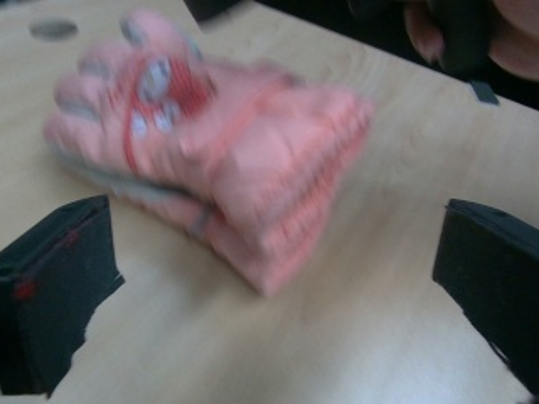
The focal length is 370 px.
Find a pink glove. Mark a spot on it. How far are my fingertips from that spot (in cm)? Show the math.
Where the fingertips would meet: at (272, 226), depth ≈ 11.4 cm
Pink glove: at (218, 142), depth ≈ 18.1 cm
Forward = object depth − fingertip depth = 18.1 − 11.4 = 6.7 cm
Right of the fingertips ≈ -2.1 cm
Down from the fingertips ≈ -3.7 cm
Distance = √(forward² + right² + down²) = √(6.7² + (-2.1)² + (-3.7)²) = 7.9 cm
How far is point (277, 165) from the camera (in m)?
0.17
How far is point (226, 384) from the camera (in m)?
0.18
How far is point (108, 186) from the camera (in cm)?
24.6
